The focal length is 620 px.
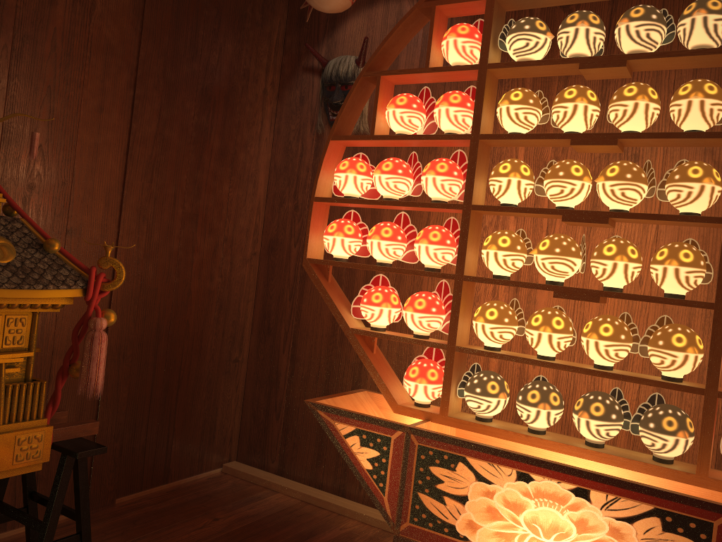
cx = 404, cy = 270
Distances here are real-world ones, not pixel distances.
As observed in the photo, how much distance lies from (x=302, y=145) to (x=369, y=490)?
5.85 feet

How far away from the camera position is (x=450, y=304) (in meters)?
2.05

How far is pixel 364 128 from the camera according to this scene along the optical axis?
288 cm

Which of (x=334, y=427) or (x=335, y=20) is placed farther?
(x=335, y=20)

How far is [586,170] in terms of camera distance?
1.80 metres

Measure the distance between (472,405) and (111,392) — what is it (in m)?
1.49

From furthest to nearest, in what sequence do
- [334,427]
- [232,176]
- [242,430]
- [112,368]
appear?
[242,430], [232,176], [112,368], [334,427]

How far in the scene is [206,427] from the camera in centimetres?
296

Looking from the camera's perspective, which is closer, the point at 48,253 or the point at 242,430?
the point at 48,253

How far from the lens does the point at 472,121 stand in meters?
1.95

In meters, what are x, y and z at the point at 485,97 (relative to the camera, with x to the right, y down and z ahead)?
(0.25, -0.54, 1.94)

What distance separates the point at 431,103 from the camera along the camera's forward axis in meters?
2.14

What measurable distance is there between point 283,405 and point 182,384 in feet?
1.61

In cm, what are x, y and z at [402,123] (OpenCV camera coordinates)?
(-1, -49, 208)

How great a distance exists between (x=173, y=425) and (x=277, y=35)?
1.94 m

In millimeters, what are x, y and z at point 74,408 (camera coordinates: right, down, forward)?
(-1250, 522, 2360)

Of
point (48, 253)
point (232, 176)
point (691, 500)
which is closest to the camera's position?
point (691, 500)

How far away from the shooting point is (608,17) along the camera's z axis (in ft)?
7.82

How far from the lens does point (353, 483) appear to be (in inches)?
111

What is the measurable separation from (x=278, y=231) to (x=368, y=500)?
1.35 m

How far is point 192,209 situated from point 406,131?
116 cm

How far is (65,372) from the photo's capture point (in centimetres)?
182

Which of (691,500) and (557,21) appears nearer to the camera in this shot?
(691,500)
